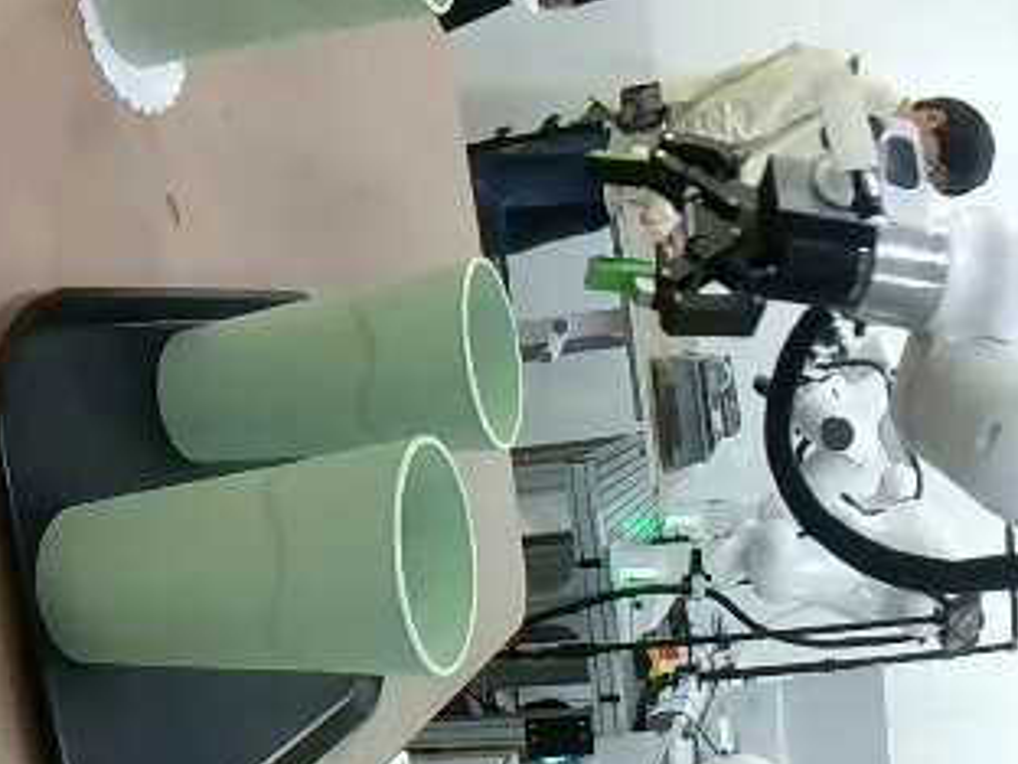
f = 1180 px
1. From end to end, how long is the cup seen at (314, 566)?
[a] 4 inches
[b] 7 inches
b
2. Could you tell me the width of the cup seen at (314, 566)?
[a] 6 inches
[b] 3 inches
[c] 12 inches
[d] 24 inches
b
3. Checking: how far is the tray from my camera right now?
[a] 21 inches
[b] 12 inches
a
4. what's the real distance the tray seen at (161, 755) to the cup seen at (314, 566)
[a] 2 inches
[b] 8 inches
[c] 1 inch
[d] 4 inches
b
